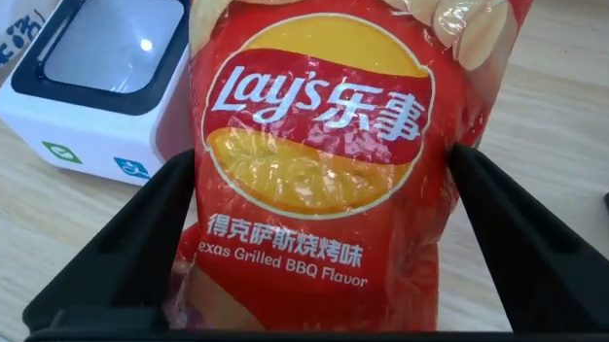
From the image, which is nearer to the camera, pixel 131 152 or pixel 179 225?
pixel 179 225

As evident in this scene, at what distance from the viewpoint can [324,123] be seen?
0.097 meters

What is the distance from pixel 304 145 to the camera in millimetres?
94

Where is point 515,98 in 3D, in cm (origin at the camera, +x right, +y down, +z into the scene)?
(15.3, -5.3, 23.3)

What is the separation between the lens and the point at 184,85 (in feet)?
0.554

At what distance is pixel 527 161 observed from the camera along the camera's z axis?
0.685ft

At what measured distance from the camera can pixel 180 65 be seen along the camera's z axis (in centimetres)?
16.8

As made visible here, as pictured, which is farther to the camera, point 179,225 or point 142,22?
point 142,22

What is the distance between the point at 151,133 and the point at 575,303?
16.4 centimetres

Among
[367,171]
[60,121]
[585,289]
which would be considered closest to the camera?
[585,289]

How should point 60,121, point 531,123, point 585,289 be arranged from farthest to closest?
point 531,123
point 60,121
point 585,289

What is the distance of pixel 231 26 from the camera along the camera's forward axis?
0.117 metres

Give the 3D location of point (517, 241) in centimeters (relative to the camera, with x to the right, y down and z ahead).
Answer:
(5.5, 1.8, 8.4)

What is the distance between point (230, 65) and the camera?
0.109m

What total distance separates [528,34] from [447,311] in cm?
23.6

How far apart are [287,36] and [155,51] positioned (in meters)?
0.103

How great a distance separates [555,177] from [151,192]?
23.1 centimetres

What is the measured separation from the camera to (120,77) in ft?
0.550

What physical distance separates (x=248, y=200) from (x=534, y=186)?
19.4 cm

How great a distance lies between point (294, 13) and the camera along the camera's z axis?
111mm

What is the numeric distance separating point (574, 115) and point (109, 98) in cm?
29.5

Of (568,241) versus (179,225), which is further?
(179,225)

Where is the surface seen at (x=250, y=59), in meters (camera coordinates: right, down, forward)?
(-0.018, -0.037, 0.107)
